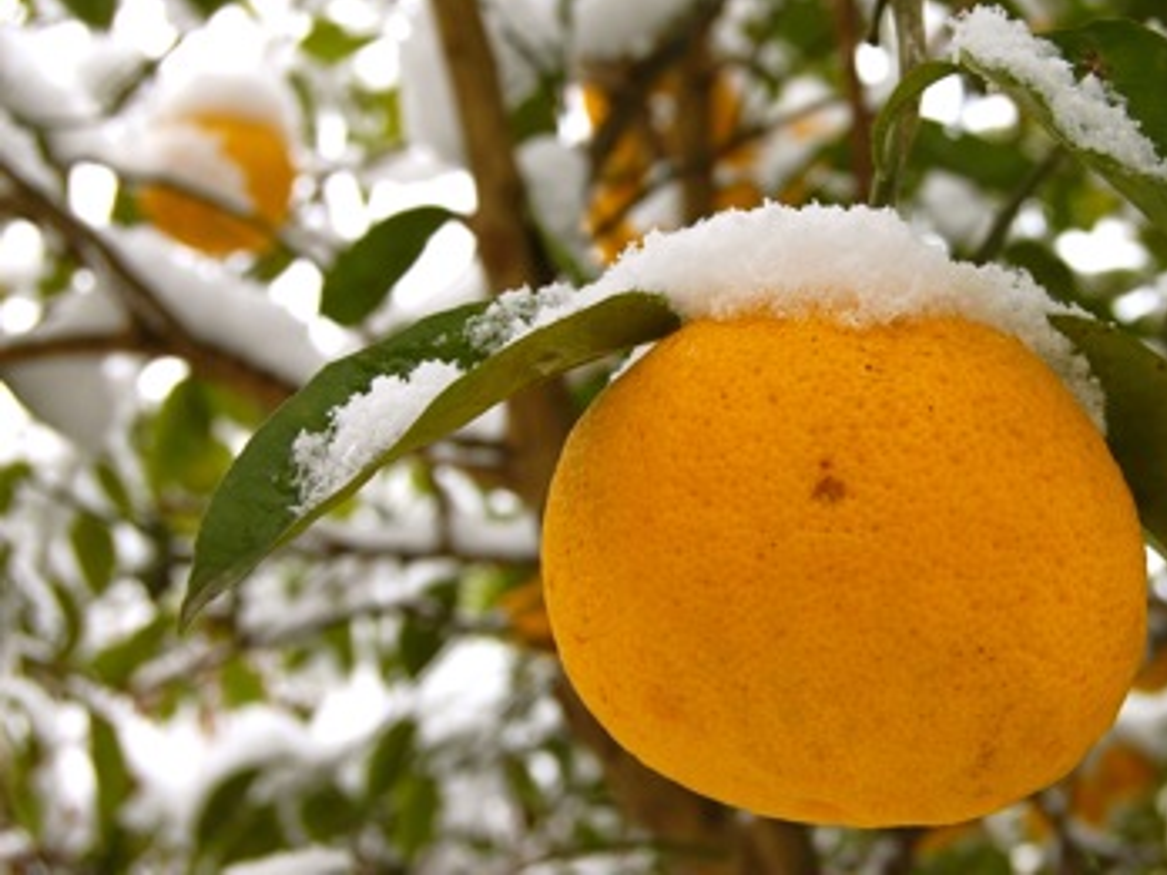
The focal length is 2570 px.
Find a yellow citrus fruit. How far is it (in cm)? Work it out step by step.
Position in the image: (846, 571)
Edges: (551, 517), (1141, 618)
Apparent size = √((1141 - 551)² + (618 - 517)²) = 599 px
True size ≈ 7.4 cm
Depth = focal length × true size / apparent size = 2570 × 7.4 / 599 = 31.7 cm
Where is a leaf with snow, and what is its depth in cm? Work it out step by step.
Position in the image: (394, 417)
Edges: (196, 541), (658, 296)
Apparent size = √((658 - 196)² + (541 - 296)²) = 523 px
True size ≈ 6.5 cm
Depth = focal length × true size / apparent size = 2570 × 6.5 / 523 = 31.9 cm
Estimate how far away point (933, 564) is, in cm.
30.9
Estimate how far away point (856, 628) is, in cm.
30.7
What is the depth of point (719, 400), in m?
0.320
